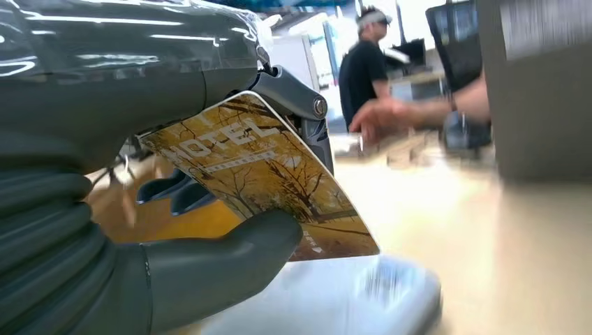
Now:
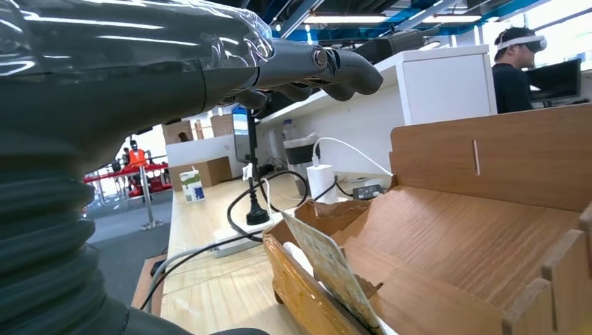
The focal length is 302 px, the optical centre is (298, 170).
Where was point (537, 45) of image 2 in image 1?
[385, 22]
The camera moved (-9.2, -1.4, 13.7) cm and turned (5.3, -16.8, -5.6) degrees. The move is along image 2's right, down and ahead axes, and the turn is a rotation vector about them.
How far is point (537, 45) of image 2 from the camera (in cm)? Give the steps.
Same point in image 1: (385, 22)
Lens distortion: small
With the camera's turn undone = (385, 22) rotated by (-5.3, 16.8, 5.6) degrees = (502, 51)
Shift in x = 502 − 537 = -35 px
Pixels from centre = 502 − 298 = 204 px
Depth = (focal length × move right − pixels from centre × move ahead) / shift = (302 × (-9.2) − 204 × 13.7) / (-35) = (-2778.4 − 2794.8) / (-35) = -5573.2 / (-35) = 159.2 cm
